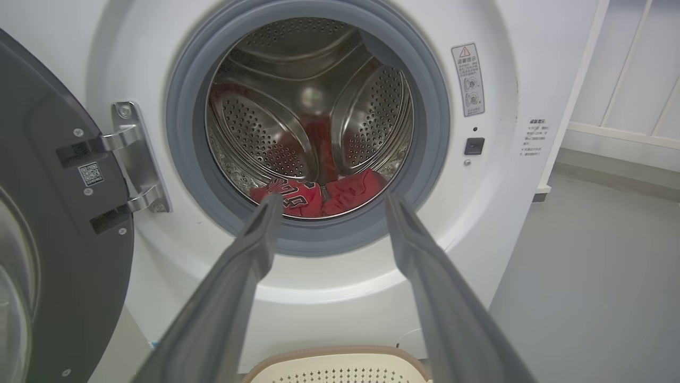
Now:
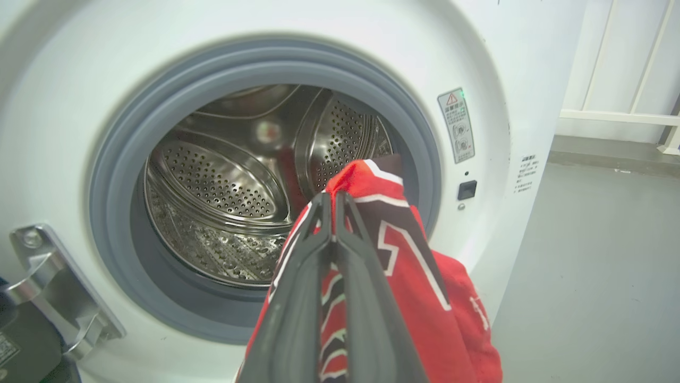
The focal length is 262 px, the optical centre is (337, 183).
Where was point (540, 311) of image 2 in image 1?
[552, 319]
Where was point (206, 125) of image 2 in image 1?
[261, 84]
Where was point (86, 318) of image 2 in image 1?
[148, 186]
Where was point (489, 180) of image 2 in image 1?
[497, 140]
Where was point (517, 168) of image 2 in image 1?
[525, 130]
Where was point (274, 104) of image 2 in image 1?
[321, 71]
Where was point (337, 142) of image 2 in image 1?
[373, 117]
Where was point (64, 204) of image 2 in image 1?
[151, 89]
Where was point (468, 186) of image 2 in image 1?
[475, 143]
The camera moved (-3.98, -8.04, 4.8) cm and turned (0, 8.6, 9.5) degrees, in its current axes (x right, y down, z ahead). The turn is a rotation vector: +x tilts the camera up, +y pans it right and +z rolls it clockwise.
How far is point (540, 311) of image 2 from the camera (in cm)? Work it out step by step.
In image 1: (552, 319)
Lens distortion: too large to triangulate
Depth by eye ≈ 65.2 cm
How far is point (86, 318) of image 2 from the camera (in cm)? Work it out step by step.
In image 1: (148, 186)
Lens distortion: too large to triangulate
Depth by eye ≈ 23.7 cm
